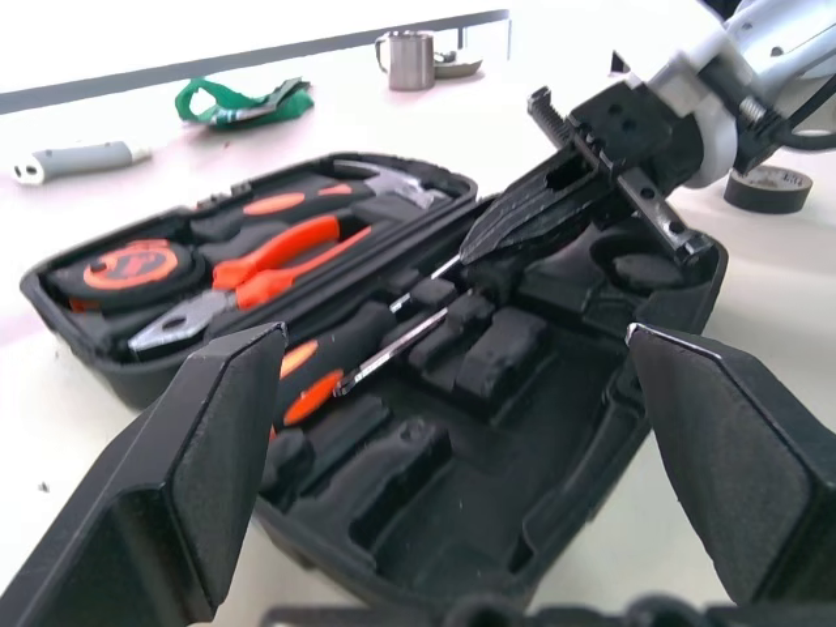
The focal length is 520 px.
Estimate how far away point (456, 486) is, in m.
0.171
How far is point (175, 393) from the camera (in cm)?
7.1
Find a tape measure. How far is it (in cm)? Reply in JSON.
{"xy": [767, 190], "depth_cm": 35.2}
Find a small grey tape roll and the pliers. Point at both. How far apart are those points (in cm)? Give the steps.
Small grey tape roll: at (42, 166), depth ≈ 46.4 cm
Pliers: at (251, 280), depth ≈ 24.9 cm
Offset across the image ≈ 28.6 cm
Depth offset = 46.4 - 24.9 = 21.5 cm
Total distance = sqrt(offset across the image^2 + depth offset^2) = sqrt(28.6^2 + 21.5^2) = 35.8 cm
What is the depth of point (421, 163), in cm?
36.8
